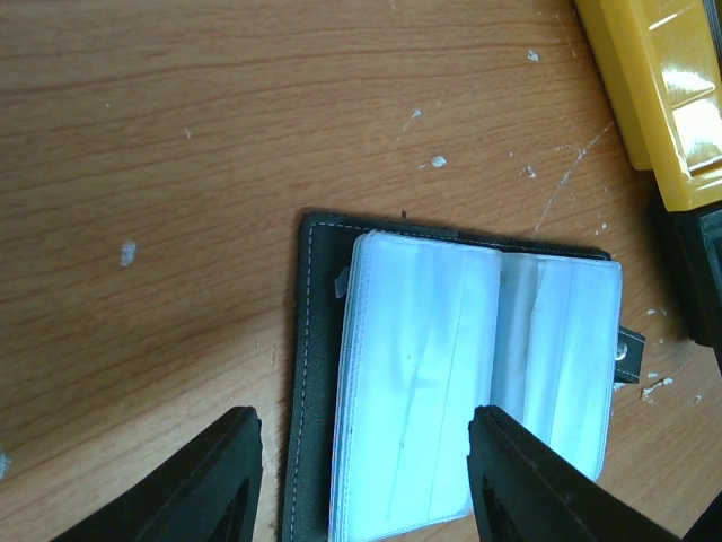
The actual distance between point (710, 296) and point (152, 212) is close to 24.6 centimetres.
Looking through the camera, point (21, 41) is about 9.6 centimetres away.
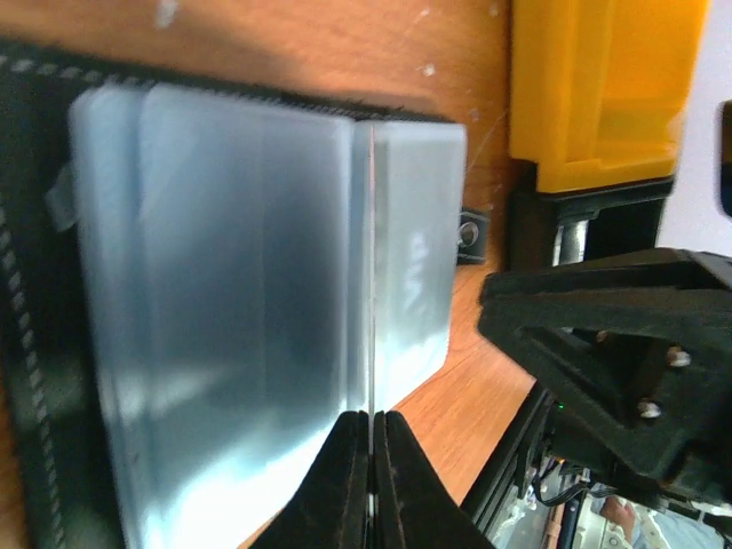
The actual distance between point (429, 297) and point (587, 170) is close to 11.4 centimetres.
Looking through the camera, point (429, 297) is about 16.1 centimetres away.
